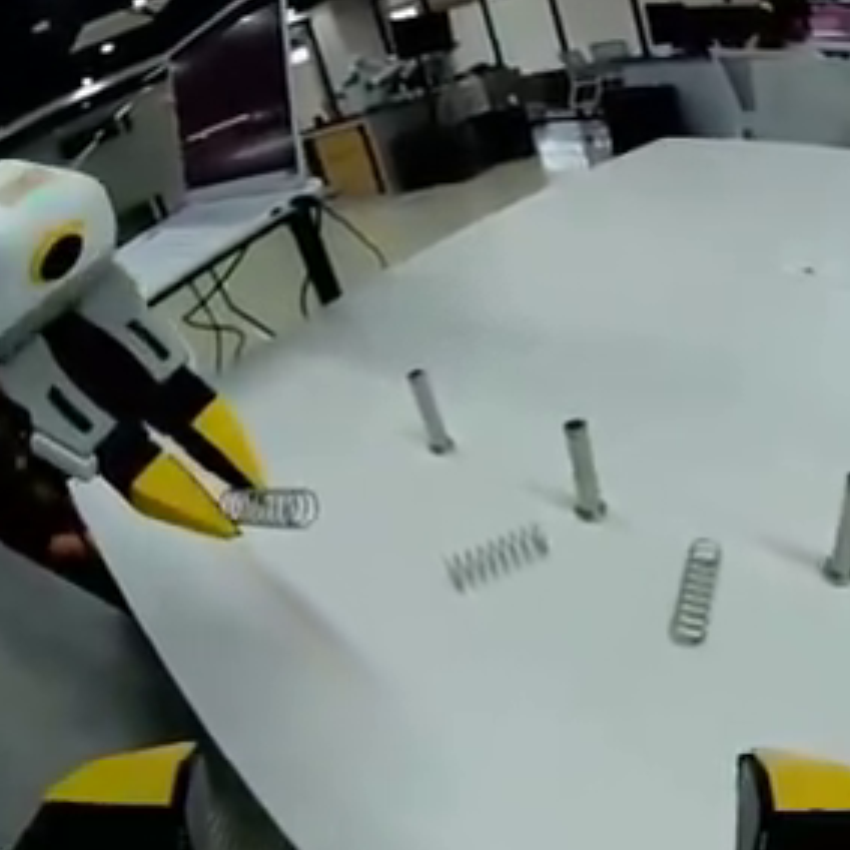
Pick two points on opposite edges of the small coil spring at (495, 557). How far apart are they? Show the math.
Physical size ≈ 5.3 cm
Edges: (452, 576), (546, 537)
Size in the image = √((546 − 452)² + (576 − 537)²) = 102 px
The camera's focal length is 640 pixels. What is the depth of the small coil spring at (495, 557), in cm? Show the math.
Distance from the camera = focal length × physical size ÷ size in the image = 640 × 5.3 ÷ 102 = 33.3 cm
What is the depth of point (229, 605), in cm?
35.5
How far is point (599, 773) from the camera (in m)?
0.223
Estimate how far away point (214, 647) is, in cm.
33.2
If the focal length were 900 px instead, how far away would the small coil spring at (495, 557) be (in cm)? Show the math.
Distance from the camera = focal length × physical size ÷ size in the image = 900 × 5.3 ÷ 102 = 46.8 cm
